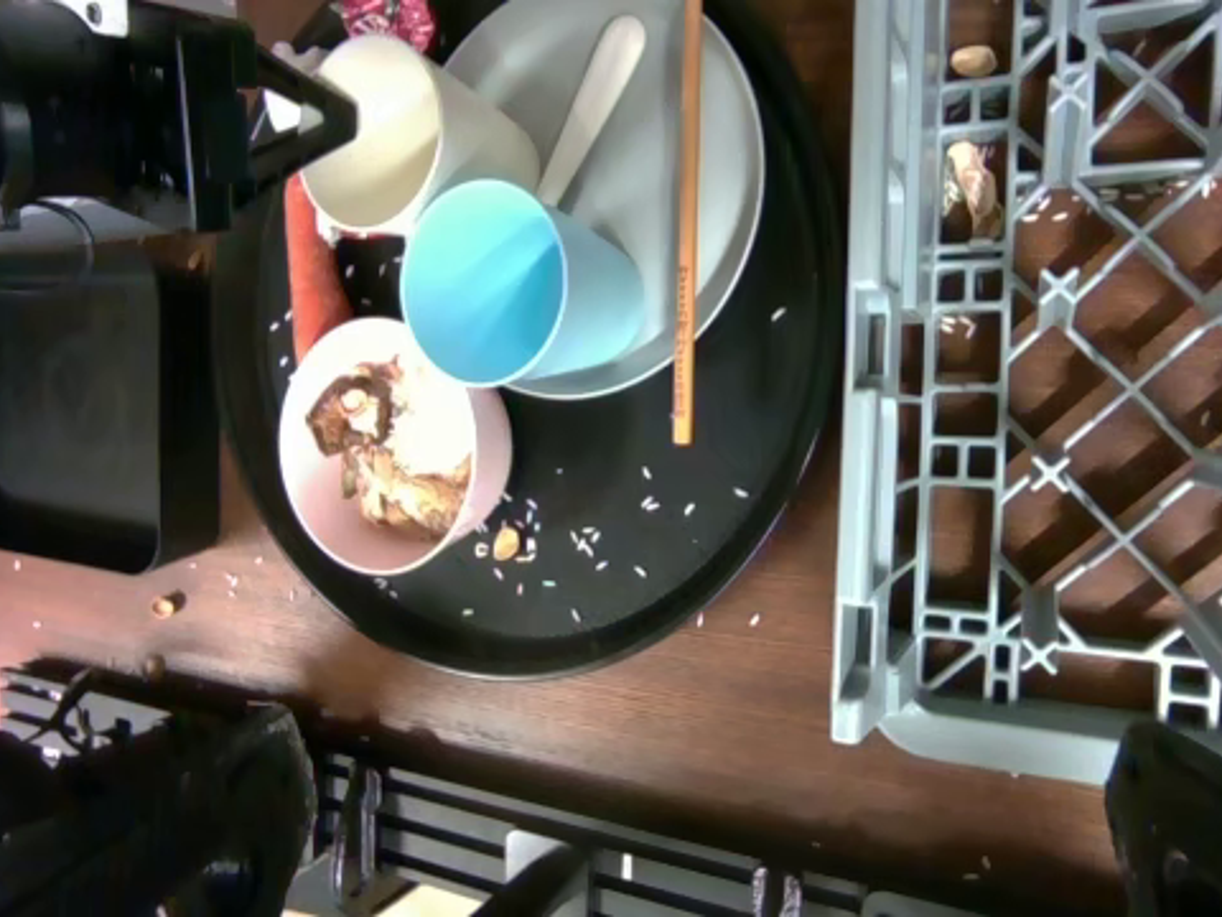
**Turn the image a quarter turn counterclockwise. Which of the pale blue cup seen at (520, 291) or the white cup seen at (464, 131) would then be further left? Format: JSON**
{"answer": "the white cup"}

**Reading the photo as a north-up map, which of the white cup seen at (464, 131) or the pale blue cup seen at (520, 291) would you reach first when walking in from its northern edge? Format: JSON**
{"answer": "the white cup"}

